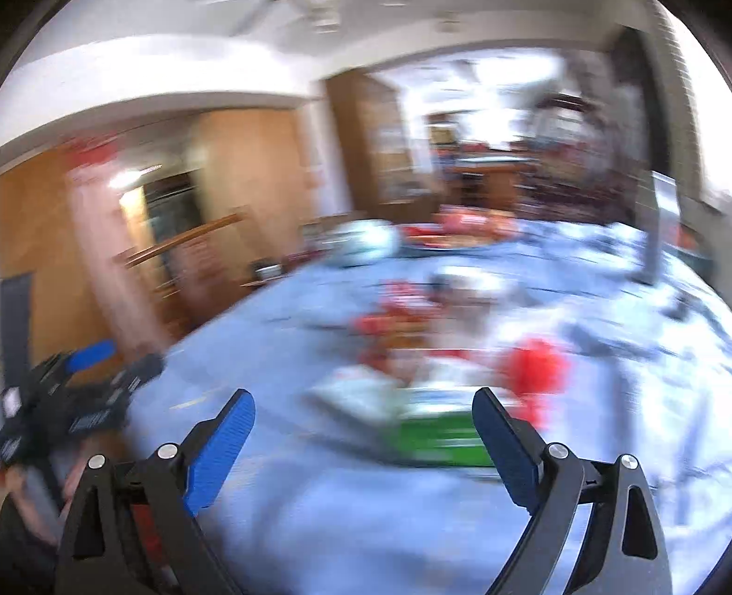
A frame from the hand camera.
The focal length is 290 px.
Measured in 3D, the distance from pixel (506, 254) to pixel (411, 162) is 3.137 meters.
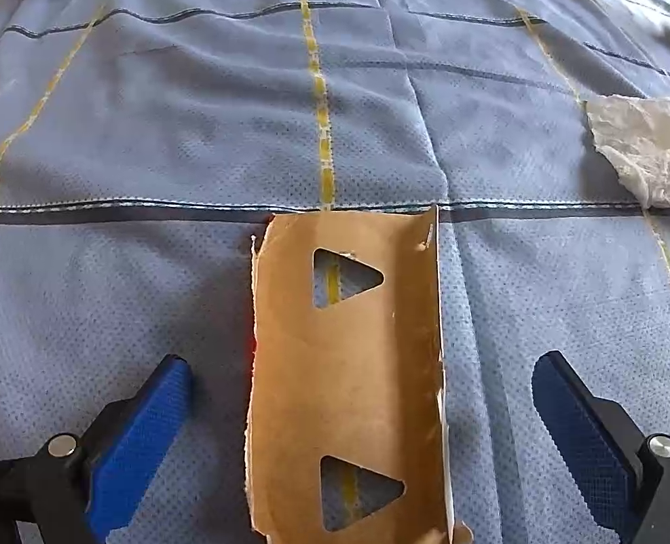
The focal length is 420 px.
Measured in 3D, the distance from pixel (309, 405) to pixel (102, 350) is 0.068 meters.
